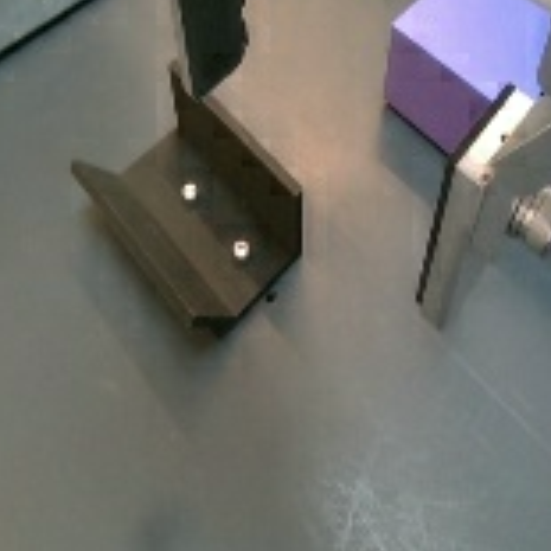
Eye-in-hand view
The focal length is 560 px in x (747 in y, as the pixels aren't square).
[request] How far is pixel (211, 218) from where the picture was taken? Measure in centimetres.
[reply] 36.2
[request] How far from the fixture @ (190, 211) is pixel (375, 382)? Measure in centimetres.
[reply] 14.5
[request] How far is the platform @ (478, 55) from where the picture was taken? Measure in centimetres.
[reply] 35.4
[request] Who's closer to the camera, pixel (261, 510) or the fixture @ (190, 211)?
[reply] pixel (261, 510)
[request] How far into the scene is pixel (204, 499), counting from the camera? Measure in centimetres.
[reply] 29.0
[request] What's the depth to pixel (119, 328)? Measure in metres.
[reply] 0.335
